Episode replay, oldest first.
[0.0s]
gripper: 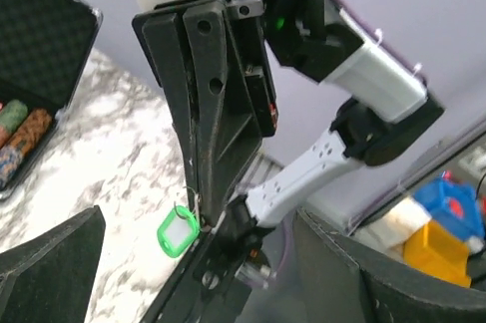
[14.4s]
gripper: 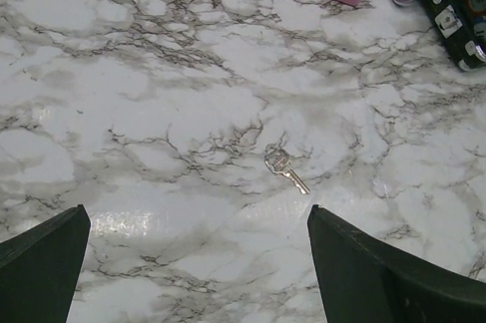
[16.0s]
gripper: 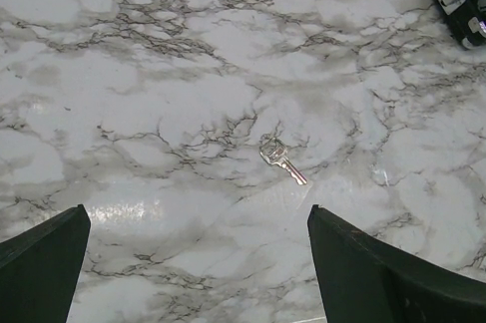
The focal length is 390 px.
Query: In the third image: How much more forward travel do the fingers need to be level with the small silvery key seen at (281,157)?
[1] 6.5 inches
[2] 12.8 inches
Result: [1] 6.5 inches
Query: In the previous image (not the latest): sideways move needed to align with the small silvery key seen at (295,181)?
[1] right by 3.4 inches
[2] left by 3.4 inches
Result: [1] right by 3.4 inches
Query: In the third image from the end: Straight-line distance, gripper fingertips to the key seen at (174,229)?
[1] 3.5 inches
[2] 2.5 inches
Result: [1] 3.5 inches
